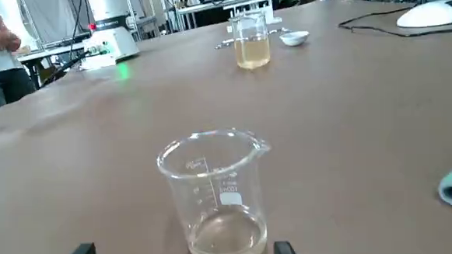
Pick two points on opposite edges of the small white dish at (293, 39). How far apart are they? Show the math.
Physical size ≈ 5.9 cm
Edge pixels: (281, 38), (306, 38)
Size in pixels = 306 - 281 = 25 px
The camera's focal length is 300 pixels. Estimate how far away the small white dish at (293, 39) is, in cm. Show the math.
Distance from the camera = focal length × physical size / size in pixels = 300 × 5.9 / 25 = 70.8 cm
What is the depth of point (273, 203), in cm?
22.9
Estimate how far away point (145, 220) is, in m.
0.242
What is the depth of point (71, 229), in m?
0.250
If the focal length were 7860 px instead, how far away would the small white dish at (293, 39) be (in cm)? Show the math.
Distance from the camera = focal length × physical size / size in pixels = 7860 × 5.9 / 25 = 1855.0 cm
